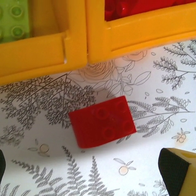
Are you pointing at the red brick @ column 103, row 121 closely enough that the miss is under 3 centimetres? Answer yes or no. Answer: yes
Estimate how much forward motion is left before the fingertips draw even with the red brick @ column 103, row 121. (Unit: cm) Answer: 3.5
